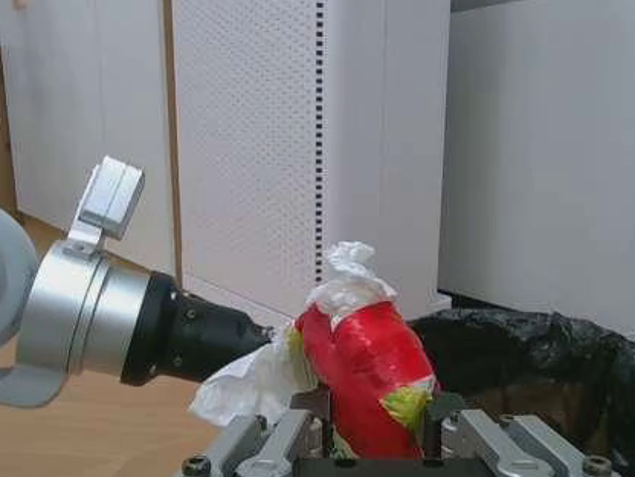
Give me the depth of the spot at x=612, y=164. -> About 1064 millimetres from the camera.
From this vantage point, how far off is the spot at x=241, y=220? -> Approximately 1180 millimetres.
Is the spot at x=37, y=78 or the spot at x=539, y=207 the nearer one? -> The spot at x=539, y=207 is closer.
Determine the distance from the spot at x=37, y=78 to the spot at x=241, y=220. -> 1408 millimetres
